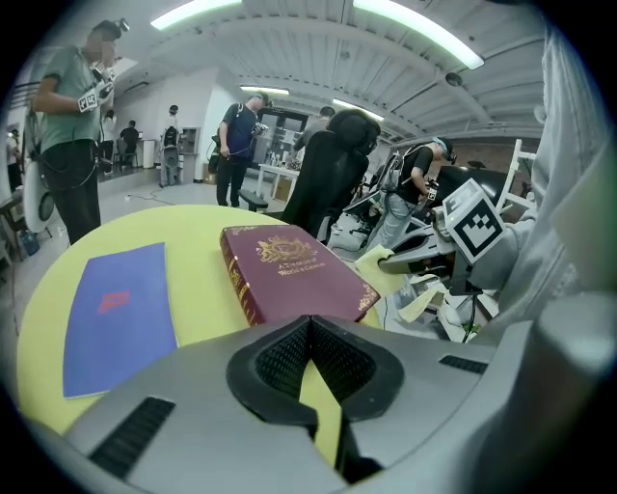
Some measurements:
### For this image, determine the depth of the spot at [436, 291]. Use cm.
About 106.1 cm from the camera.

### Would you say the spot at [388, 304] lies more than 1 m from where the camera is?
yes

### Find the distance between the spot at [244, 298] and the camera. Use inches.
It's 5.9 in away.

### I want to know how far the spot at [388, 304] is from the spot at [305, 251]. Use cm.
The distance is about 166.2 cm.

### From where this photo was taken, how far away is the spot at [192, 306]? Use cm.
Close to 14.0 cm.

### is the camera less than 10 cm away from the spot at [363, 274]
no

